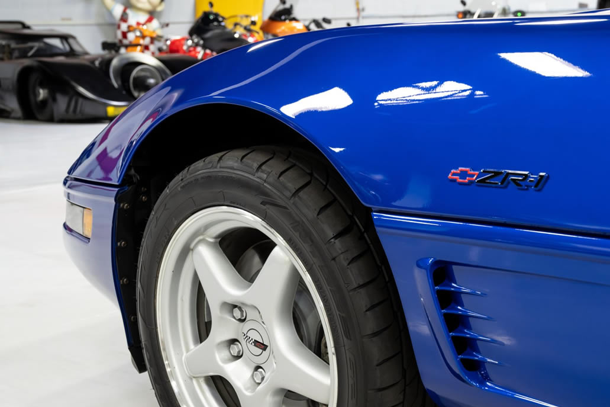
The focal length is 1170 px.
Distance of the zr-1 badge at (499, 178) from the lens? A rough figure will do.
I'd estimate 5 feet.

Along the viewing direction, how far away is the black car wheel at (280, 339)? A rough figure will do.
I'd estimate 6 feet.

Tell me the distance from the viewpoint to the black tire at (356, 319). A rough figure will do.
It's roughly 6 feet from the lens.

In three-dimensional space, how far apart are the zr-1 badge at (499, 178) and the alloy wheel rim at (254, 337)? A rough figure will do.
Straight line: 2 feet.

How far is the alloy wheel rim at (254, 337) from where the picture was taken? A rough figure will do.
Maybe 6 feet.

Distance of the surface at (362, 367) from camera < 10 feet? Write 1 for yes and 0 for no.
1

